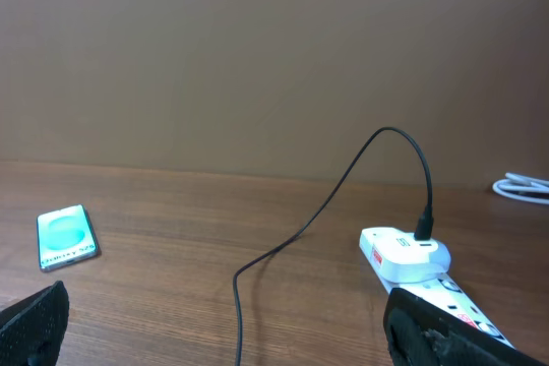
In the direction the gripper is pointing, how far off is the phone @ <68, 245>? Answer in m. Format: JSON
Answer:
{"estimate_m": 0.282}
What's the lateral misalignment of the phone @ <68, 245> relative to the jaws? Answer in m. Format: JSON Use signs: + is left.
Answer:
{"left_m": 0.208}
